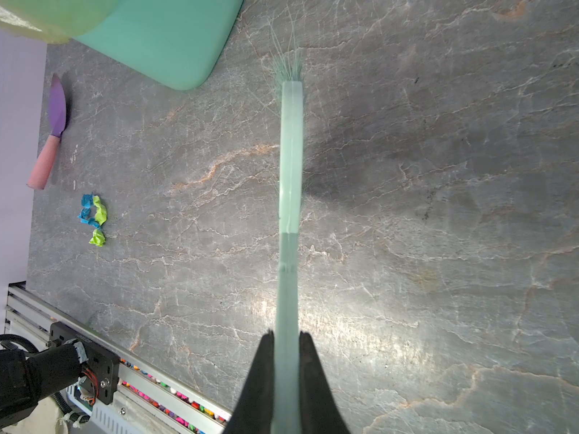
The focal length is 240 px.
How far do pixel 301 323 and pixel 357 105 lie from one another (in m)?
0.217

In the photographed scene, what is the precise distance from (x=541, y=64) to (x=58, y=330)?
74.4cm

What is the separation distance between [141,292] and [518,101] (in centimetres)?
48.2

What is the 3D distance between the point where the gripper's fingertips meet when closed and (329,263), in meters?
0.161

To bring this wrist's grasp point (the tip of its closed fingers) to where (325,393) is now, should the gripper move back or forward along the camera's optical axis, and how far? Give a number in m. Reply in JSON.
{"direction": "back", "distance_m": 0.028}

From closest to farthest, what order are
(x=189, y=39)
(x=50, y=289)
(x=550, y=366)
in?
(x=550, y=366) → (x=189, y=39) → (x=50, y=289)

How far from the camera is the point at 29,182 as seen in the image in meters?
0.450

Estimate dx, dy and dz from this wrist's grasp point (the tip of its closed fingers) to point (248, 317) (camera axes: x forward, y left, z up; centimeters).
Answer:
(19.4, 4.5, -6.3)

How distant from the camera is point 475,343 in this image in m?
0.202

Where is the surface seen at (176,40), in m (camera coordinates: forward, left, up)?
(0.252, 0.120, 0.177)

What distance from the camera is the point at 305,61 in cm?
26.2

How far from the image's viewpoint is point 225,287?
0.304 meters

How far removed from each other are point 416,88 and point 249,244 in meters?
0.224

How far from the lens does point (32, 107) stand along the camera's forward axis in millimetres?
542

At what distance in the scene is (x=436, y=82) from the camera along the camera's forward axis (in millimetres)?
213

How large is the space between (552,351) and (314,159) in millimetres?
233

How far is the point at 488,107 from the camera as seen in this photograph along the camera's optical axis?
7.80 inches

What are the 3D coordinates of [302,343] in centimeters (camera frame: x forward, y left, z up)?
(8.6, -0.5, -4.1)

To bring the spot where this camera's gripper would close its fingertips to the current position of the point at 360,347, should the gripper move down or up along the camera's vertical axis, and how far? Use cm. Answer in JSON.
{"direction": "down", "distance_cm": 6.8}

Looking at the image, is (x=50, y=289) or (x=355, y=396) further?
(x=50, y=289)

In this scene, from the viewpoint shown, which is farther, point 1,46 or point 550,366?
point 1,46

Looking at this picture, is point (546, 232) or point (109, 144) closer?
point (546, 232)

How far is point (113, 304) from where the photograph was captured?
39.9 cm

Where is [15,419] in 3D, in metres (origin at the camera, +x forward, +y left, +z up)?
(0.335, 0.376, -0.260)

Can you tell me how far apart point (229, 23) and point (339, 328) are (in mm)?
352

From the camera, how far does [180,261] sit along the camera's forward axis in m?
0.336

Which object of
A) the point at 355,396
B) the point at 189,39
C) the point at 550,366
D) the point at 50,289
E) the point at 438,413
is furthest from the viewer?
the point at 50,289
